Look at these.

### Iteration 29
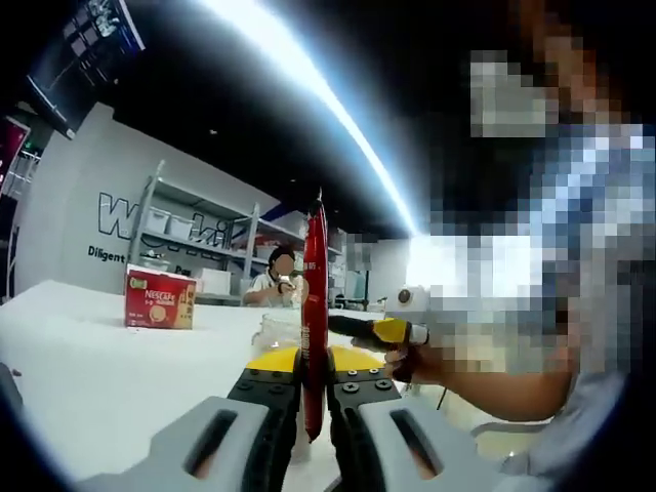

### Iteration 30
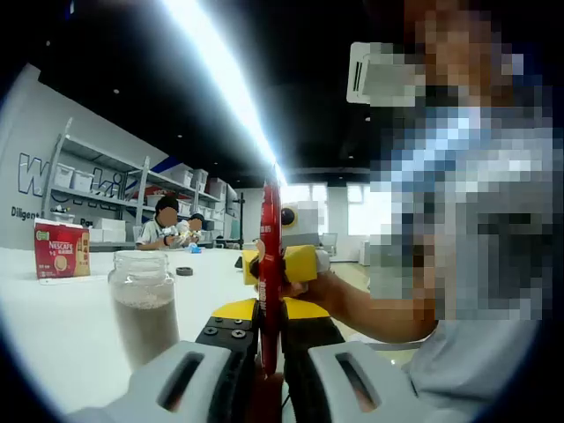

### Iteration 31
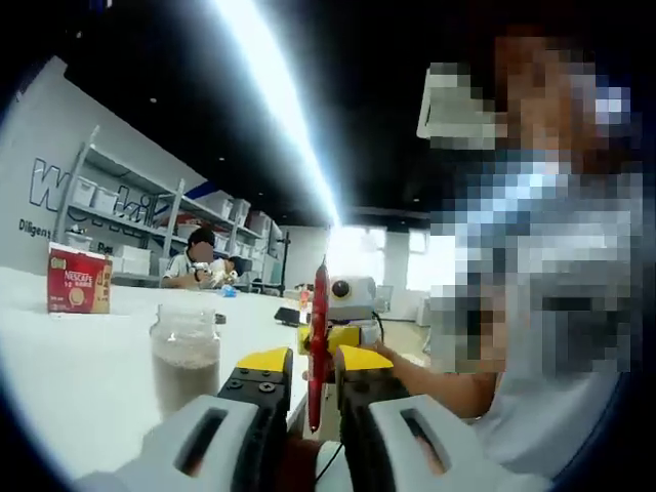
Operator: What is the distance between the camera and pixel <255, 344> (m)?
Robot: roughly 0.58 m
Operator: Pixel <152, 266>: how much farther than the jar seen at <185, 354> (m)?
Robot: roughly 2.13 m
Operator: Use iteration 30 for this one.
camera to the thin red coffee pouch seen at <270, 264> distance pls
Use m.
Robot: roughly 0.10 m
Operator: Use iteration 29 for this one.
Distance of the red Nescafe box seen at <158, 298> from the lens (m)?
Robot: roughly 0.51 m
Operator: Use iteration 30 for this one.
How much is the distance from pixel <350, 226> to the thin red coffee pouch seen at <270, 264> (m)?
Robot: roughly 5.11 m
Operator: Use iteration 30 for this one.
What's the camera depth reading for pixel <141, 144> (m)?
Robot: roughly 2.65 m
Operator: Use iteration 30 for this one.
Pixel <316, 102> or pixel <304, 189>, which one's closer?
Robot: pixel <316, 102>
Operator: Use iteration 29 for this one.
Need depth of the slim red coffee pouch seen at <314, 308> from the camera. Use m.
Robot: roughly 0.10 m
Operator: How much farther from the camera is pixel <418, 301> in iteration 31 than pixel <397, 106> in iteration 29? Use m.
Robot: 2.74 m
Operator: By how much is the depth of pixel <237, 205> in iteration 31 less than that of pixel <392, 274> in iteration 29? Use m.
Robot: 0.93 m
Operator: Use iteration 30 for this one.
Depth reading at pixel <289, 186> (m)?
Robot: roughly 5.36 m
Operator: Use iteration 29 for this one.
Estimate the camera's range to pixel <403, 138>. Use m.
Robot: roughly 2.35 m
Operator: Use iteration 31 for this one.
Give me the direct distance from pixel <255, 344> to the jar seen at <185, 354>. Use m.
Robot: roughly 0.48 m
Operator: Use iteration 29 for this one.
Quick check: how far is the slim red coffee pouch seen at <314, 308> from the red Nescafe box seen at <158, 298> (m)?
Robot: roughly 0.65 m
